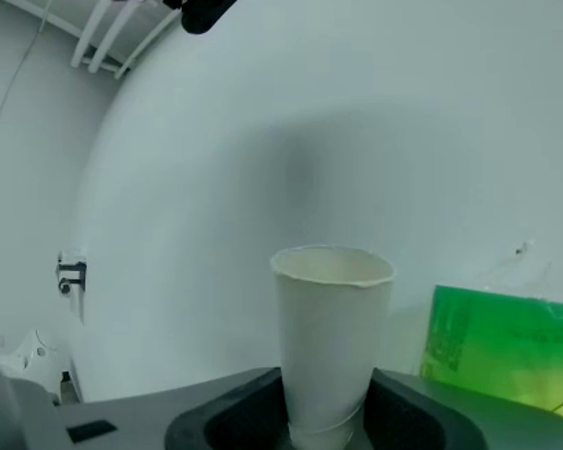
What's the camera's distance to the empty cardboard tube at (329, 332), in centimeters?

Approximately 5.8cm.

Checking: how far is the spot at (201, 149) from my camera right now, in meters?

Approximately 0.228m.

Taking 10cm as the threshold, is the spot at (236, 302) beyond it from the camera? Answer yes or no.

Yes.

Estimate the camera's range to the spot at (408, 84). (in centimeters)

Approximately 16.9cm.

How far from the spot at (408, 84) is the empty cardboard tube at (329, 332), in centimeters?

Approximately 23.2cm.

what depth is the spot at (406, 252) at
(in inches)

Approximately 5.3in.

